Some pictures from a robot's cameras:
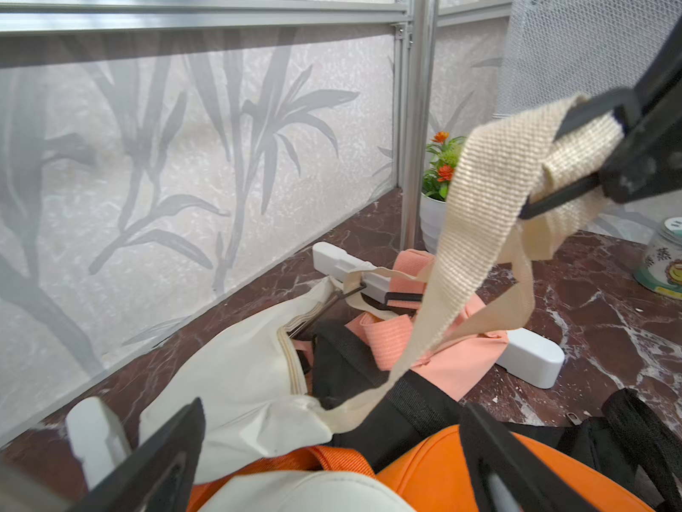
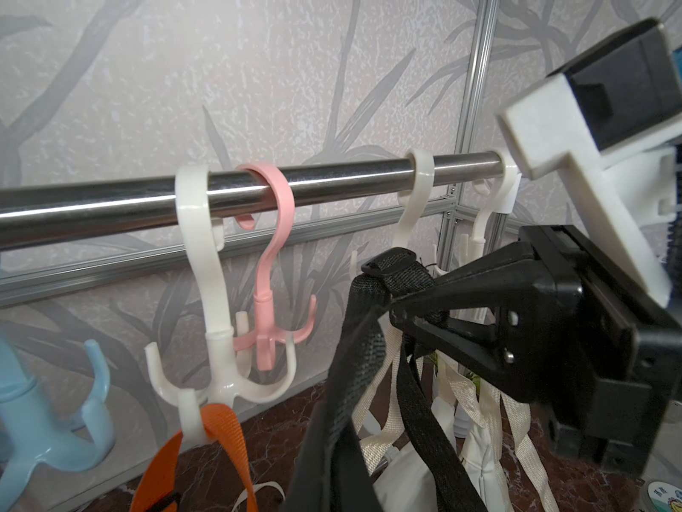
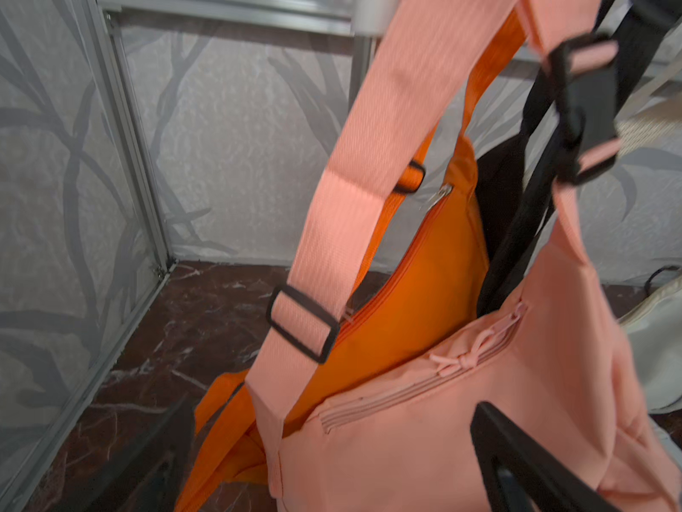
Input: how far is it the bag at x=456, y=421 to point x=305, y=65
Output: The segment joining the bag at x=456, y=421 and point x=305, y=65 has a length of 46.8 centimeters.
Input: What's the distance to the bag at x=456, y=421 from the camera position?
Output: The estimated depth of the bag at x=456, y=421 from the camera is 22.9 centimeters.
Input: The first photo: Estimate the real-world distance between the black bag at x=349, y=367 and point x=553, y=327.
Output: The segment joining the black bag at x=349, y=367 and point x=553, y=327 has a length of 31.5 centimeters.
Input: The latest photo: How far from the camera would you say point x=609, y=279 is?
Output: Relative to the camera, point x=609, y=279 sits at a depth of 69.5 centimeters.
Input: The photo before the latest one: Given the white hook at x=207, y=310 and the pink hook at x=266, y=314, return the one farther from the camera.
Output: For the white hook at x=207, y=310 versus the pink hook at x=266, y=314, the deeper object is the pink hook.
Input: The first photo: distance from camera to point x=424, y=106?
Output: Point x=424, y=106 appears at a camera distance of 30.6 centimeters.
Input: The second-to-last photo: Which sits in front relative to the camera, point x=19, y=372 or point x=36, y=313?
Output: Looking at point x=19, y=372 and point x=36, y=313, the camera sits closer to point x=19, y=372.
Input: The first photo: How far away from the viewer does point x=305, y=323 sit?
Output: Looking through the camera, point x=305, y=323 is about 37.1 centimeters away.
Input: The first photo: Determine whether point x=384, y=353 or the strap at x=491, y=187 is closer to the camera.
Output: Of point x=384, y=353 and the strap at x=491, y=187, the shallower in depth is the strap at x=491, y=187.
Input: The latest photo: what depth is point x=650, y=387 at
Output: From the lens, point x=650, y=387 is about 30.8 centimeters away.
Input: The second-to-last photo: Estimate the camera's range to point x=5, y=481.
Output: In camera coordinates, point x=5, y=481 has a depth of 12.0 centimeters.
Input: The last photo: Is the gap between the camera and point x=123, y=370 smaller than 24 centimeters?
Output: no
